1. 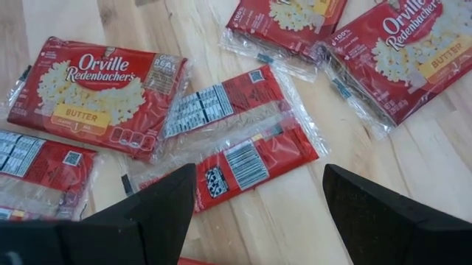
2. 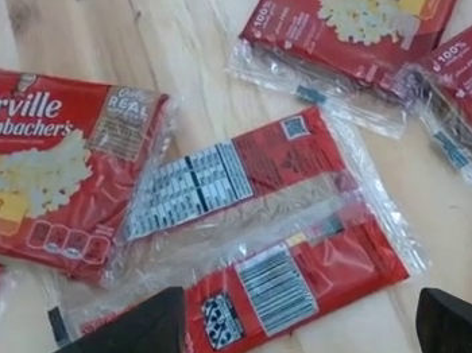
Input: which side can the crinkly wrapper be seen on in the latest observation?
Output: left
